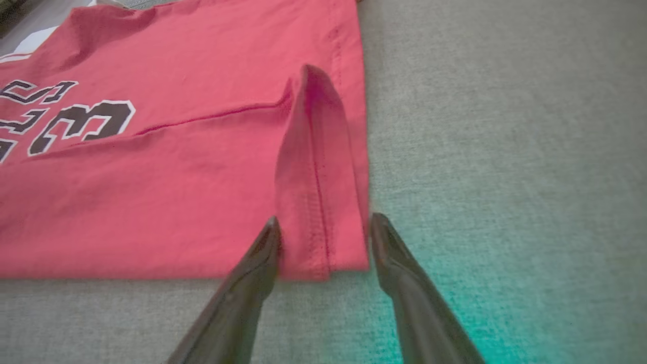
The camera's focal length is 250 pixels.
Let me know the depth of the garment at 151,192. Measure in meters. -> 0.121m.
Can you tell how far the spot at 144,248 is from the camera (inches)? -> 4.4in.
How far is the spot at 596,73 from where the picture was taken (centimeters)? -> 12.0cm.
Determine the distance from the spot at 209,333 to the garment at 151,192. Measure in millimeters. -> 90mm.
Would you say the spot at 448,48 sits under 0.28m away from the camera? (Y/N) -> Y.
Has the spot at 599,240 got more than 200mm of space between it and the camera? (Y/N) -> N.
